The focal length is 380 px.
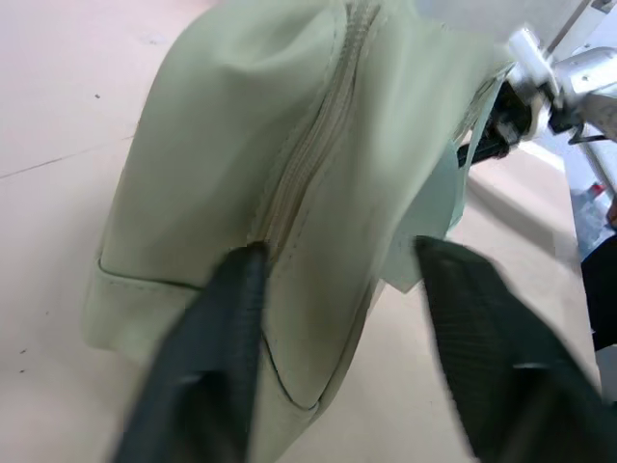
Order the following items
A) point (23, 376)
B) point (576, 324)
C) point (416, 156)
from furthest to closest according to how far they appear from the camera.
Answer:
point (576, 324), point (23, 376), point (416, 156)

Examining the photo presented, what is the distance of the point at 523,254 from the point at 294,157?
345 millimetres

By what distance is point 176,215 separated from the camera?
0.10 m

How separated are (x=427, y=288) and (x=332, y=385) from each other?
0.04m

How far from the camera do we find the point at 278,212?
0.10 meters

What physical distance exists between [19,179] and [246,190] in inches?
7.20

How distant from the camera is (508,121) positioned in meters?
0.32

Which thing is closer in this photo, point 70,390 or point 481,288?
point 481,288

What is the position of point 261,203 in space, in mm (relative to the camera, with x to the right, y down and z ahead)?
(-14, -8, 106)

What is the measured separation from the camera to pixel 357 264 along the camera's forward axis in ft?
0.30

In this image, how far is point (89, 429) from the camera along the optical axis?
0.448 feet

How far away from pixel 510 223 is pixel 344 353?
37.7cm

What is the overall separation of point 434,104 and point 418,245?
0.04 meters

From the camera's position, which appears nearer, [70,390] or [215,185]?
[215,185]

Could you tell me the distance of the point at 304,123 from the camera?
0.326 feet

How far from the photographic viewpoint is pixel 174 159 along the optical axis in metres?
0.10

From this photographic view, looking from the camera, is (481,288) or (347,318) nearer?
(481,288)

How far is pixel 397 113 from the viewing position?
0.10 meters

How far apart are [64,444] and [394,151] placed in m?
0.15

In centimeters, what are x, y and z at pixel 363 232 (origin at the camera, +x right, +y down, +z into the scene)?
(1.2, 0.0, 9.0)

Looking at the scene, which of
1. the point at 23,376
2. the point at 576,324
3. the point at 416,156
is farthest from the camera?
the point at 576,324

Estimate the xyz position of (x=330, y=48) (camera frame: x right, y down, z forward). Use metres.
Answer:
(0.005, -0.046, 0.095)

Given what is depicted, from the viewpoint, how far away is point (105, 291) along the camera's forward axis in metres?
0.11
